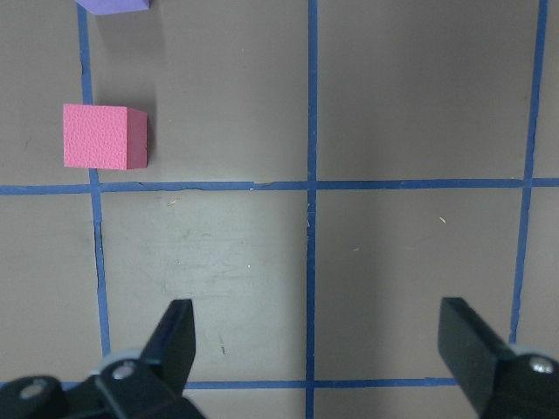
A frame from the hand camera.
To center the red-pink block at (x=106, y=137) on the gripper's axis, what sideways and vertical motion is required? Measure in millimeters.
left by 187, up by 57
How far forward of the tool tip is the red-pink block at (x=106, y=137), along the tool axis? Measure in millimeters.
238
